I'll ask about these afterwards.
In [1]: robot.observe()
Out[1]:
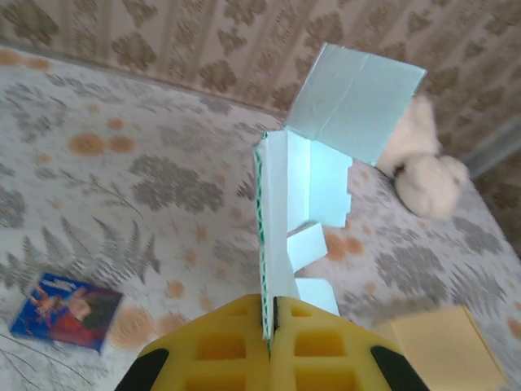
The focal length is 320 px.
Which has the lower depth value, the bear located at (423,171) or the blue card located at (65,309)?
The blue card
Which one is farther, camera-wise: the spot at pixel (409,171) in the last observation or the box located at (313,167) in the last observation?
The spot at pixel (409,171) in the last observation
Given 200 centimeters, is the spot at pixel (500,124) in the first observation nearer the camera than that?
Yes
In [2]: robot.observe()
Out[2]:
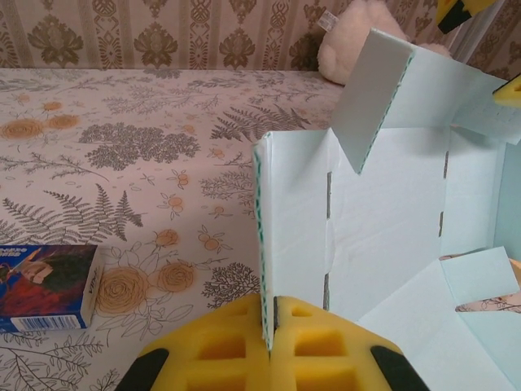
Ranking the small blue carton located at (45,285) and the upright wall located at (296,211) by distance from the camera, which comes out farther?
The small blue carton
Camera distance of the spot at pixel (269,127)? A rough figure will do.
About 44 centimeters
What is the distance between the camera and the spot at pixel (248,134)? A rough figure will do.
About 42 centimeters
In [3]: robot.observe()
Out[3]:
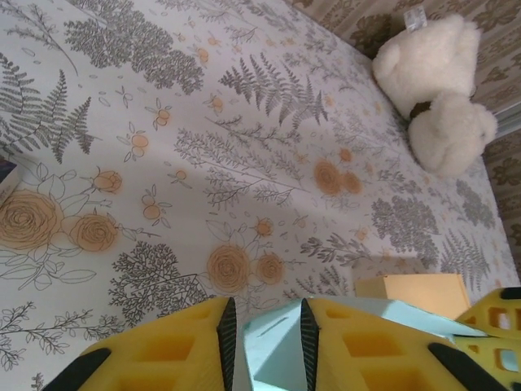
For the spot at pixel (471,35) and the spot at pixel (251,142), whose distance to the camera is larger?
The spot at pixel (471,35)
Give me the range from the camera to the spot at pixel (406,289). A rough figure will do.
About 32 centimeters
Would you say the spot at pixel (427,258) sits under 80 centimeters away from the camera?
Yes
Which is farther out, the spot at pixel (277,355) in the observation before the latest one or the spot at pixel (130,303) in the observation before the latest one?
The spot at pixel (130,303) in the observation before the latest one
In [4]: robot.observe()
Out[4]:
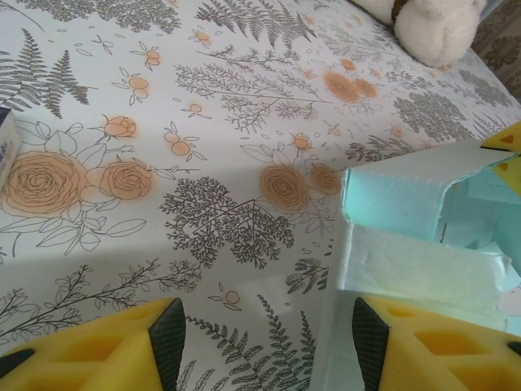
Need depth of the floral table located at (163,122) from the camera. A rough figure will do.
About 22 centimeters
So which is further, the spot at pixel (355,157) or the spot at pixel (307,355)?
The spot at pixel (355,157)
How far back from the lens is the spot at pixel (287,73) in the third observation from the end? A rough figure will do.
About 59 centimeters
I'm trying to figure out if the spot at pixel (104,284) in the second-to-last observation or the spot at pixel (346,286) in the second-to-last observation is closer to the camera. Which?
The spot at pixel (104,284) in the second-to-last observation
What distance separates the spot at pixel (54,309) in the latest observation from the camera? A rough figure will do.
About 14 centimeters
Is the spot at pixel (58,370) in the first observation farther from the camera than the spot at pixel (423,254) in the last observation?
Yes
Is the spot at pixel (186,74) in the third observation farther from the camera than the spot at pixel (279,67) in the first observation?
No
